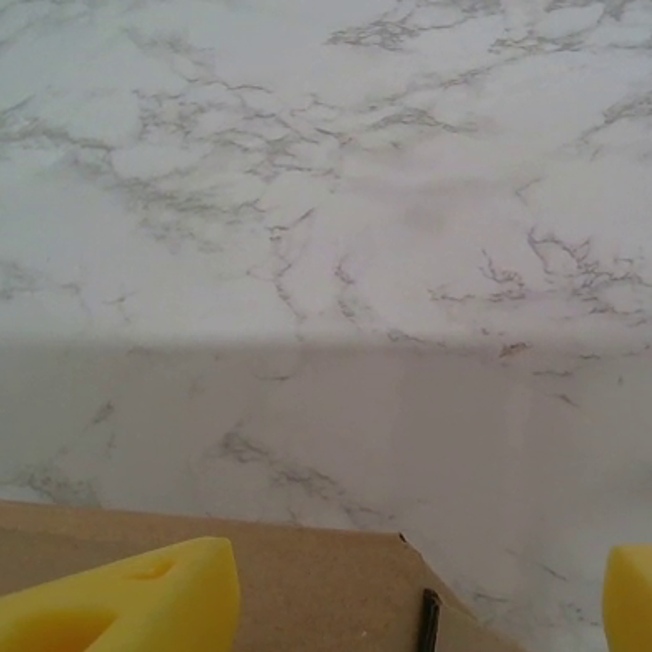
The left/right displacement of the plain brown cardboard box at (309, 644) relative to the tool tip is 0.016 m to the left.
